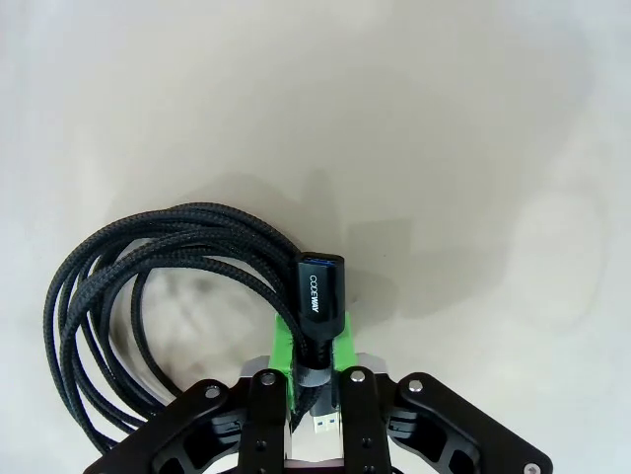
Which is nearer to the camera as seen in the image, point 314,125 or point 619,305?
point 314,125

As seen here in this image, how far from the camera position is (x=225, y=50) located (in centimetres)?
11.9

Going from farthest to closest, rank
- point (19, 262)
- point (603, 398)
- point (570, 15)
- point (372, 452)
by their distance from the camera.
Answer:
point (603, 398) > point (19, 262) > point (570, 15) > point (372, 452)

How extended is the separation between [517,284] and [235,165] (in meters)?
0.14

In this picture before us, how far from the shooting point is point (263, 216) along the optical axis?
0.14 m

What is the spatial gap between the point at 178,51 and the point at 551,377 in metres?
0.26

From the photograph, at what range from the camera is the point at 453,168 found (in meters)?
0.14

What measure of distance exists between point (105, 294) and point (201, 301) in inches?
1.80

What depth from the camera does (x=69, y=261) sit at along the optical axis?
0.410 feet

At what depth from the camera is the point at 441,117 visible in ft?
0.42

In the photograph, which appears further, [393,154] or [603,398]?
[603,398]

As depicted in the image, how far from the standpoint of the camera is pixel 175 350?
0.524ft

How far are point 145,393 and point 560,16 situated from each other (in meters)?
0.28

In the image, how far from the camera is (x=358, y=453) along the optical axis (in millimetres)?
76

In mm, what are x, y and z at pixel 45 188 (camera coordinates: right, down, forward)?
(-126, -26, 133)

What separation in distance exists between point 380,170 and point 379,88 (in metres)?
0.03

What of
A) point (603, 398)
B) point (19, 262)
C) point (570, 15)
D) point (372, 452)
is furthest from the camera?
point (603, 398)

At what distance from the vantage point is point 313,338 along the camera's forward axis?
130 millimetres

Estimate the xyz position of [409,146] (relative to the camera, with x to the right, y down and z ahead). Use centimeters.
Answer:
(3.7, -3.7, 13.2)

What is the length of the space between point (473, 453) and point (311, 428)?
0.12m

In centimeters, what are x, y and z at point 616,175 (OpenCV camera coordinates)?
(15.7, -3.5, 13.5)

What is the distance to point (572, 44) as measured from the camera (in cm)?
11.5

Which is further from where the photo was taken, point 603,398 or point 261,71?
point 603,398
